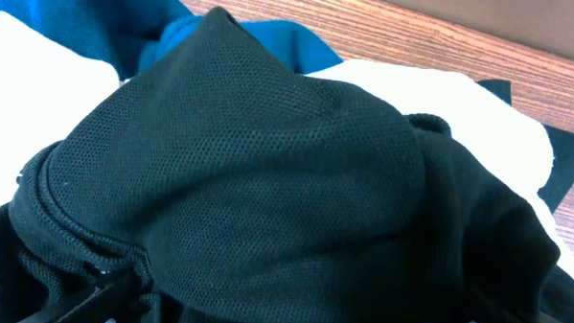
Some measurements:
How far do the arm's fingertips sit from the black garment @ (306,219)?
40 mm
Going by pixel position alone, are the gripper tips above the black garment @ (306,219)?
no
